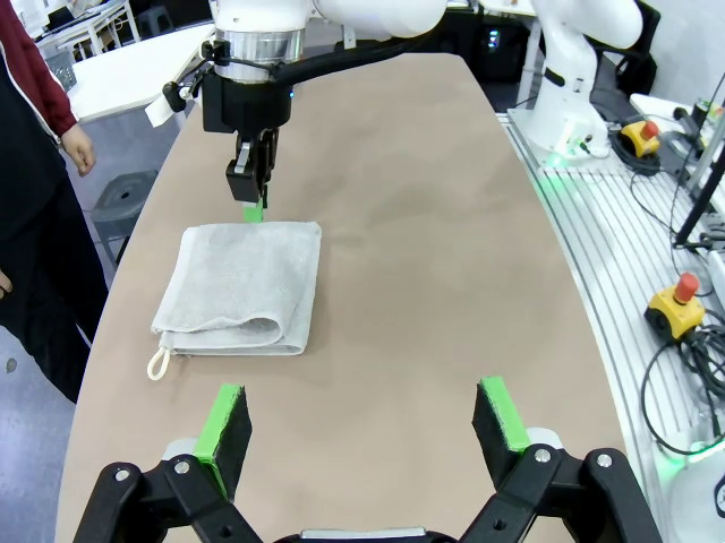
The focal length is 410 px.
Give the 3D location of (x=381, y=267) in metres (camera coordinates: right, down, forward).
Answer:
(0.023, -0.013, 0.485)

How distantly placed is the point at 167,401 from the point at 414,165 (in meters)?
0.465

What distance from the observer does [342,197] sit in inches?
22.21

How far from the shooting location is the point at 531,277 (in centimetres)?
46.5

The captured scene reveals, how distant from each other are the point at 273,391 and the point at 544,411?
0.271 meters

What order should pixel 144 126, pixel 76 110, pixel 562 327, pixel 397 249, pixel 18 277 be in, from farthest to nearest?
pixel 144 126 > pixel 76 110 > pixel 18 277 > pixel 397 249 > pixel 562 327

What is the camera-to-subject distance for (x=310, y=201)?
56.1 centimetres

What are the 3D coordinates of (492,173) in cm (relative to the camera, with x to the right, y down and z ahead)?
(19.7, -15.8, 58.6)

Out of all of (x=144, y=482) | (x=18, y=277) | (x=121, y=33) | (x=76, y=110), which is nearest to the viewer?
(x=144, y=482)

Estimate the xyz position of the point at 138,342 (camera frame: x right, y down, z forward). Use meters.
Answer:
(-0.263, 0.075, 0.434)

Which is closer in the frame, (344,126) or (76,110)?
(344,126)

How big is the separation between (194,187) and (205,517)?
60.8 centimetres

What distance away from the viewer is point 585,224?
0.708m

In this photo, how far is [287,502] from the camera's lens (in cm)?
32.7

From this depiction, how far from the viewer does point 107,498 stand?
74 millimetres

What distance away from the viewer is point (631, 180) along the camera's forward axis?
791 millimetres

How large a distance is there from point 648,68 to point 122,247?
3.449 m

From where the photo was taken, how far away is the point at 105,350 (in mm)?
428

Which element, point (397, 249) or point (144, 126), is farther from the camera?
point (144, 126)

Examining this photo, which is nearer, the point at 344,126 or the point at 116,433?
the point at 116,433

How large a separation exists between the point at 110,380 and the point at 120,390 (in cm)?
2.2

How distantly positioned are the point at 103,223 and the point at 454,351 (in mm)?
1384

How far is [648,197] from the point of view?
758 mm
